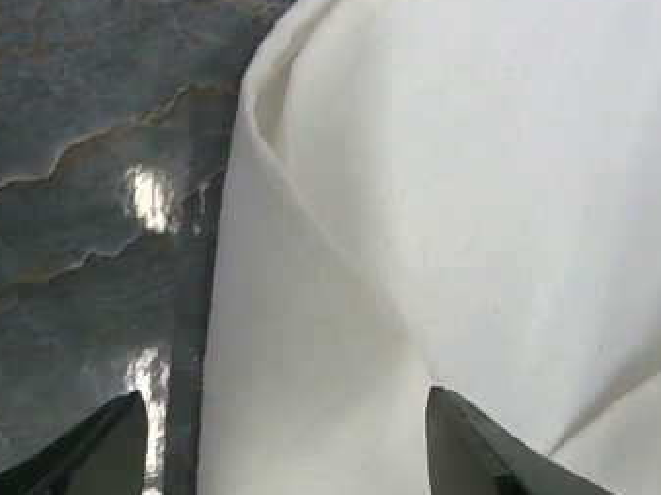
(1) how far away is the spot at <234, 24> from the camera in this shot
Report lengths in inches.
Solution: Approx. 6.6 in.
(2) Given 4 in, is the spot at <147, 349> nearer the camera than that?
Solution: No.
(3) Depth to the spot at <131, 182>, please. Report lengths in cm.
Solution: Approx. 16.3 cm.
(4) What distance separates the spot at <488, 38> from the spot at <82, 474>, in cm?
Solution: Approx. 15.2 cm.
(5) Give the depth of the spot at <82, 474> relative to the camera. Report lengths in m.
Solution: Approx. 0.101 m.
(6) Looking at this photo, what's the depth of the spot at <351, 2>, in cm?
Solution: Approx. 18.1 cm.
